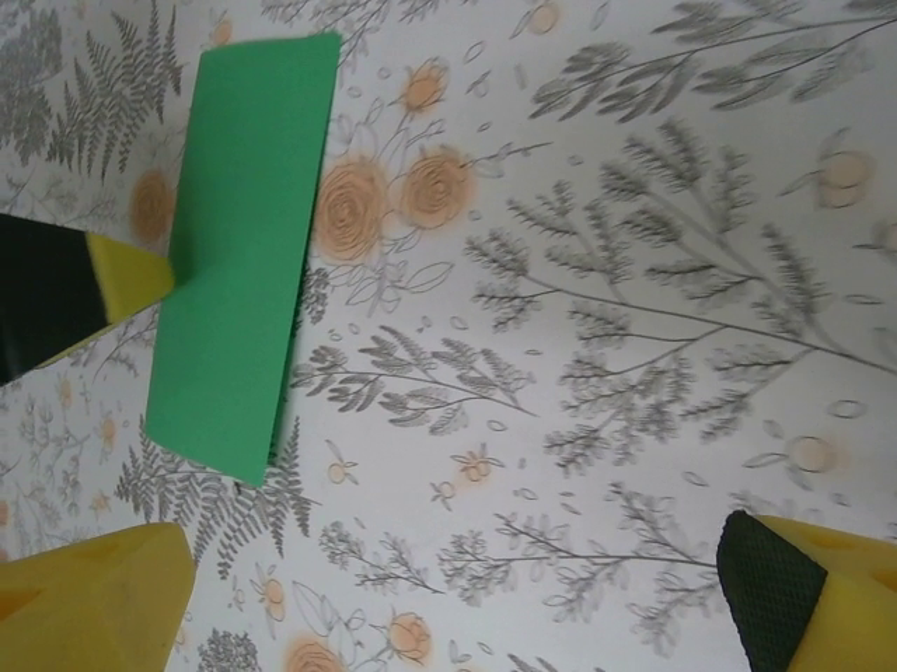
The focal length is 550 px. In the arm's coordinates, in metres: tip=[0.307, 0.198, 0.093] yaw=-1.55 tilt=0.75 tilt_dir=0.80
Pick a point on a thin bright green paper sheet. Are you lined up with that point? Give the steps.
Thin bright green paper sheet: pixel (259, 112)
Spot straight below the gripper: (606, 470)
Gap right in the image ≈ -0.150 m
Gap up in the image ≈ 0.147 m
Image right, in the arm's axes = (cos(yaw), sin(yaw)) = (cos(-1.55), sin(-1.55)) = (0.021, -1.000)
Image up, in the arm's axes = (-sin(yaw), cos(yaw)) = (1.000, 0.021)
Move = gap right · image right + gap up · image up = -0.150 · (0.021, -1.000) + 0.147 · (1.000, 0.021) = (0.144, 0.153) m
Target = tip + move = (0.307, 0.198) + (0.144, 0.153) = (0.451, 0.351) m
Distance to move = √(0.144² + 0.153²) = 0.210 m
Lined up (within 0.02 m)? 0.210 ≥ 0.02, so no
